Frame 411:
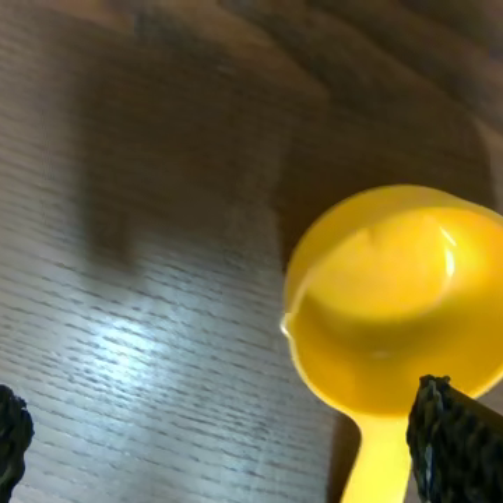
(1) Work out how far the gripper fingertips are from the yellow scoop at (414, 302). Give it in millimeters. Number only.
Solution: 81
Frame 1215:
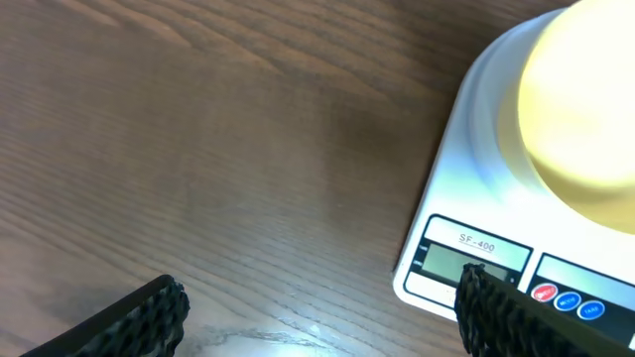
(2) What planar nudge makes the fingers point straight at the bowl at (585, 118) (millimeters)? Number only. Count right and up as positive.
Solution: +160, +21
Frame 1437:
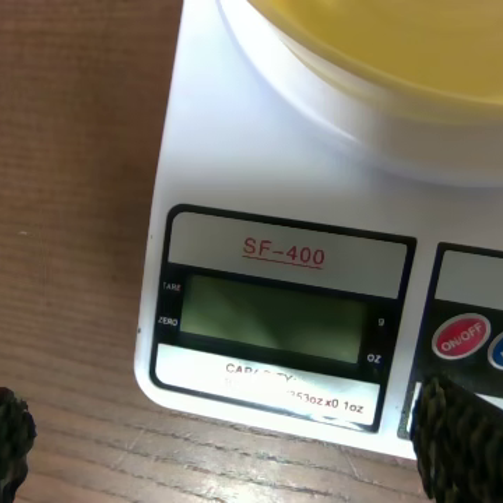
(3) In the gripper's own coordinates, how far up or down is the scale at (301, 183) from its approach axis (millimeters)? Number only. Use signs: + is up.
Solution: +35
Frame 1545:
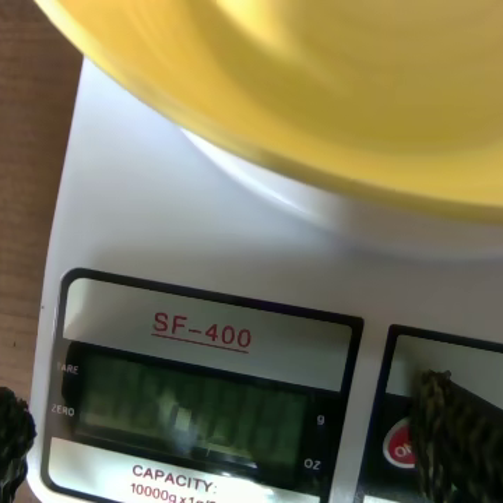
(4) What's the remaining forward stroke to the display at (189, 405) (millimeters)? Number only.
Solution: 7
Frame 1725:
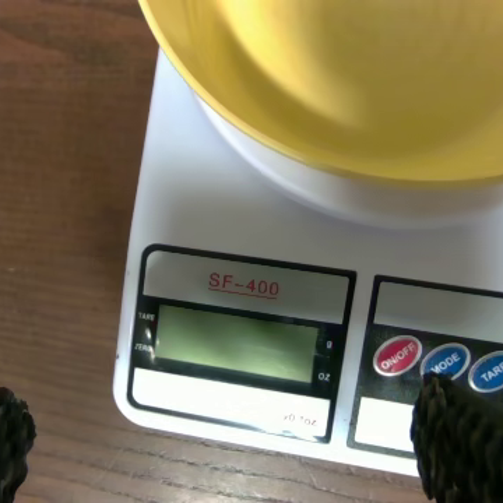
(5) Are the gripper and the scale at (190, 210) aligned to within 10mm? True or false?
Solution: false
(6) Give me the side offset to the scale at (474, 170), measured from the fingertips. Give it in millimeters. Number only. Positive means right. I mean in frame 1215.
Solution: +101
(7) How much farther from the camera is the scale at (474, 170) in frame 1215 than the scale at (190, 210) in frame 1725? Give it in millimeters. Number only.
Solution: 61
